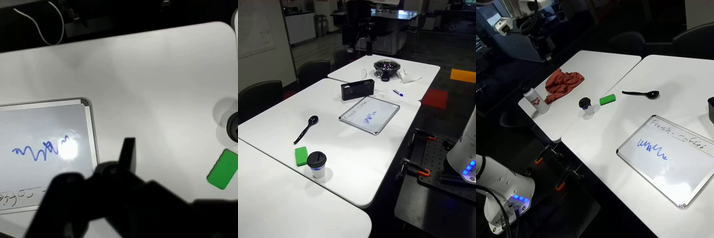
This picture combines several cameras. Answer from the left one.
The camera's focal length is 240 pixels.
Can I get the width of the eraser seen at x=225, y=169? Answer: 6.0 centimeters
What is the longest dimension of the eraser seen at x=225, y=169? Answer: 10.5 centimeters
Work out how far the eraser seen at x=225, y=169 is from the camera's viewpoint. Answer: 65.3 centimeters
